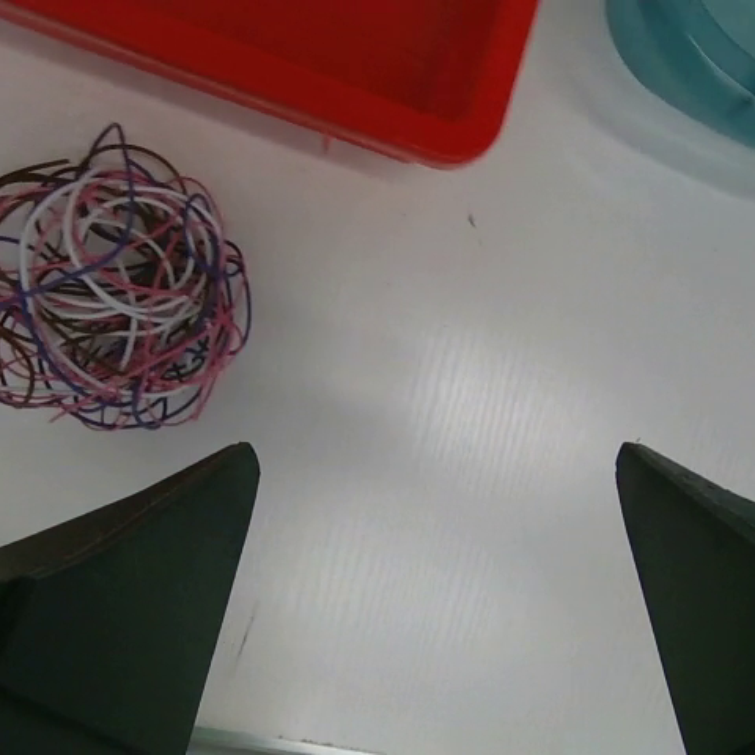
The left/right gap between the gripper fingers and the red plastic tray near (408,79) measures 0.3 cm left.
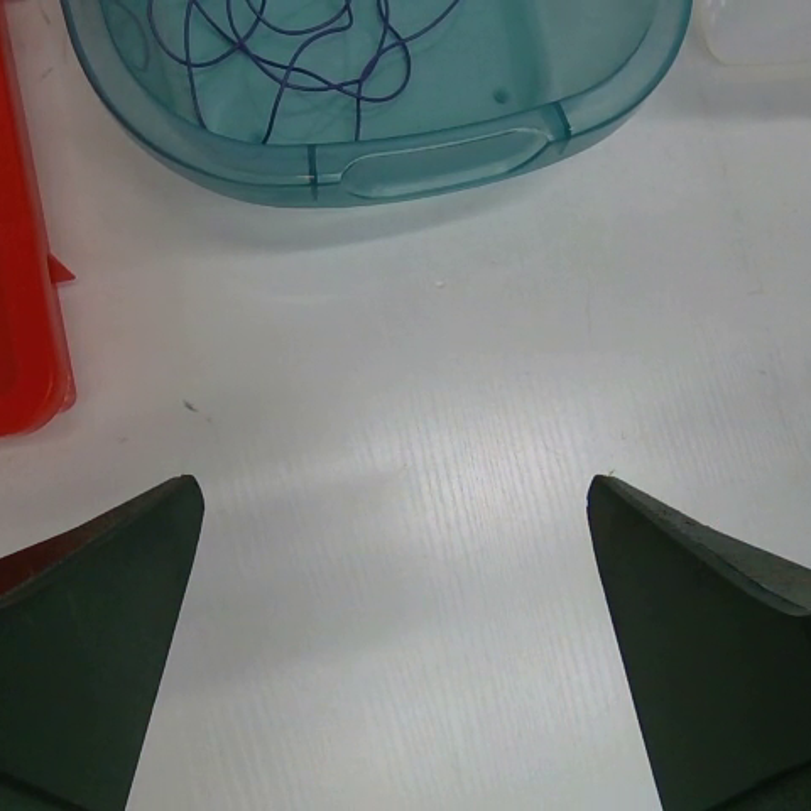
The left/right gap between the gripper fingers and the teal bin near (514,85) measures 6.2 cm right.
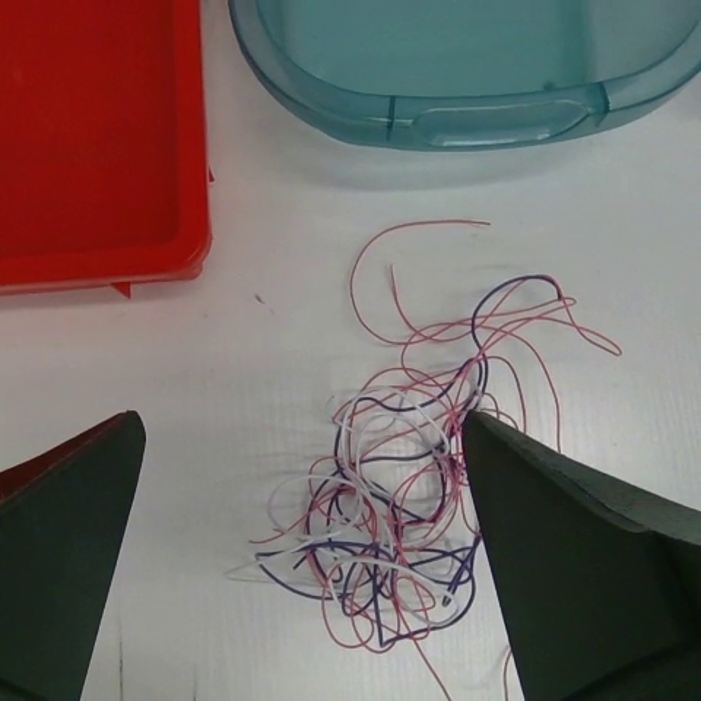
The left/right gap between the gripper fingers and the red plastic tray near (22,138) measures 16.8 cm left.
